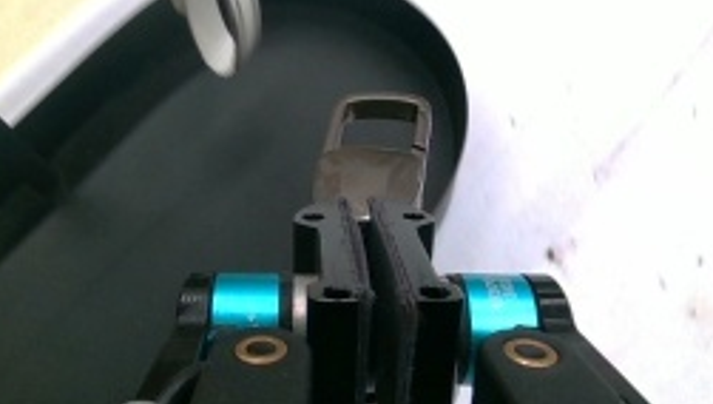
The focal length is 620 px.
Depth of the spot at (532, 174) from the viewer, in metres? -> The spot at (532, 174) is at a depth of 0.253 m.
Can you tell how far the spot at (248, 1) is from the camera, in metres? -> Seen from the camera, the spot at (248, 1) lies at a depth of 0.200 m.
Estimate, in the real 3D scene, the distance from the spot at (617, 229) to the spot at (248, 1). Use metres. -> The estimated distance from the spot at (248, 1) to the spot at (617, 229) is 0.159 m.
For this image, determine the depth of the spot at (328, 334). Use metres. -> The picture puts the spot at (328, 334) at a depth of 0.081 m.
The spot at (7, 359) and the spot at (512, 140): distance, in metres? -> From the spot at (7, 359) to the spot at (512, 140) it is 0.220 m.
